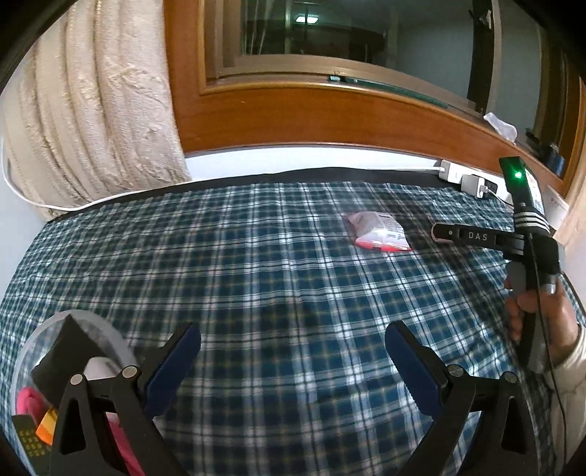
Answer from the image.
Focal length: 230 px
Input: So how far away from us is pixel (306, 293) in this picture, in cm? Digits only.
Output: 20.5
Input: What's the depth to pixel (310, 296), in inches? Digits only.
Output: 8.0
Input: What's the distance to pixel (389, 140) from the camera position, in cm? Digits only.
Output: 35.5
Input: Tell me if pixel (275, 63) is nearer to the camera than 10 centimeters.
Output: no
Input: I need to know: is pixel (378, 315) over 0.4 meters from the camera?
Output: no
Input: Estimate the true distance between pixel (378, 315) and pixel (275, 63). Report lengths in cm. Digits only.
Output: 45.5
